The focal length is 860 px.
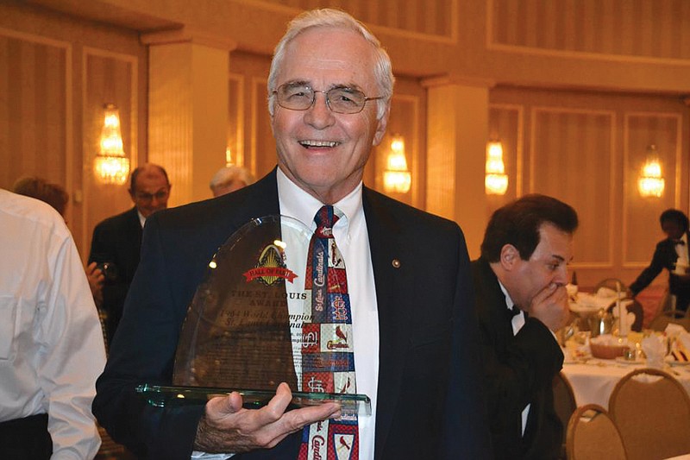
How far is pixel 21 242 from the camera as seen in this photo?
79.5 inches

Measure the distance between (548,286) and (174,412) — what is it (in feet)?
5.50

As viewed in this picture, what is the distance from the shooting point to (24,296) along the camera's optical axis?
198 centimetres

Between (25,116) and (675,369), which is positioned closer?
(675,369)

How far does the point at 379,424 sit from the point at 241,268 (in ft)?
1.26

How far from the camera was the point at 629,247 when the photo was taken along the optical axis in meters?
12.4

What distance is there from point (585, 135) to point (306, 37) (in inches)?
446

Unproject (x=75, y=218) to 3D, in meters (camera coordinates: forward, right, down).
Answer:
(7.61, -2.39, -0.10)

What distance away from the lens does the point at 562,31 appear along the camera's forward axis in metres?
11.7

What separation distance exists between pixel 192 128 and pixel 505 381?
614cm

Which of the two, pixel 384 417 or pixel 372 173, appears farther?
pixel 372 173

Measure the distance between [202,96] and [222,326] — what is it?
23.4ft

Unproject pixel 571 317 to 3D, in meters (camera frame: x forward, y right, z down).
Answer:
(6.25, 1.65, 0.63)

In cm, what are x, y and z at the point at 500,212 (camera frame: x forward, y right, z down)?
(294, 53, -6)

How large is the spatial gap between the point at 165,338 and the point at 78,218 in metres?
6.54

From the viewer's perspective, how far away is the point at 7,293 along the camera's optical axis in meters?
1.98

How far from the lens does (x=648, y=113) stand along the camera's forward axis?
41.1ft

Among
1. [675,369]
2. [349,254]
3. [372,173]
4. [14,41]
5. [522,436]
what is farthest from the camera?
[372,173]

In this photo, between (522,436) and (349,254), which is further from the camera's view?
(522,436)

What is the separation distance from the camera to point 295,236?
134 cm

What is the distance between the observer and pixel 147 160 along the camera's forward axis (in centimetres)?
836

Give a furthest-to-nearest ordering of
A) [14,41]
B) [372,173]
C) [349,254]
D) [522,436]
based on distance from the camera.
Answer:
[372,173] → [14,41] → [522,436] → [349,254]

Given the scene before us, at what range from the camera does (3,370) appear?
6.42ft
